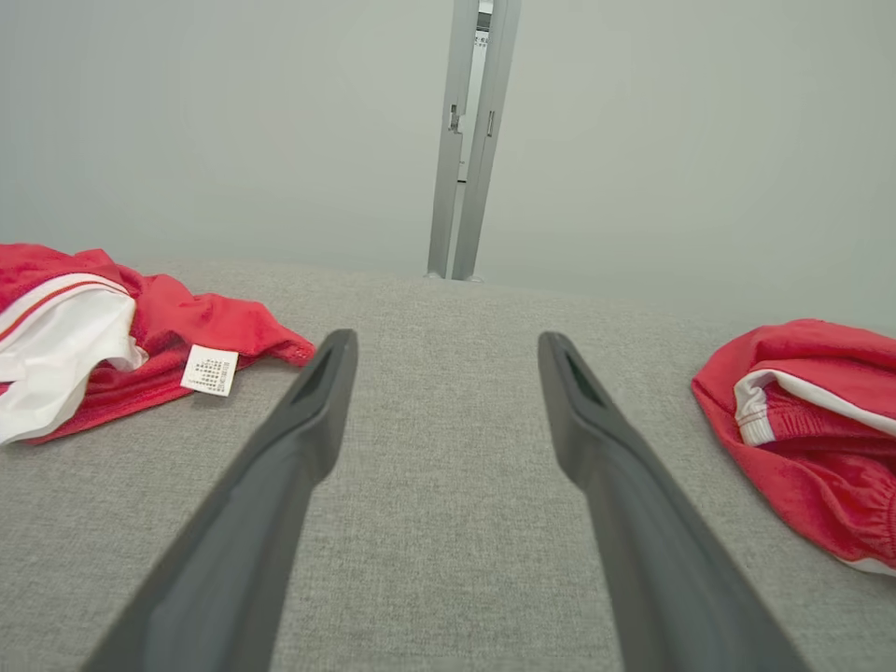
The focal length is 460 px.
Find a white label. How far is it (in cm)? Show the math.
Position in the image: (209, 370)
Edges: (186, 365), (233, 375)
Size in the image = sqrt((233 - 186)**2 + (375 - 365)**2) = 48 px
Real size ~ 2.7 cm
Distance = focal length * real size / size in the image = 460 * 2.7 / 48 = 25.9 cm
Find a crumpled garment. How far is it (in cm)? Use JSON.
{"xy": [42, 337], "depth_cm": 26.6}
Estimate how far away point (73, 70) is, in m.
0.60
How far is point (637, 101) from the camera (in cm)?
64.6
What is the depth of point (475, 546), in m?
0.21
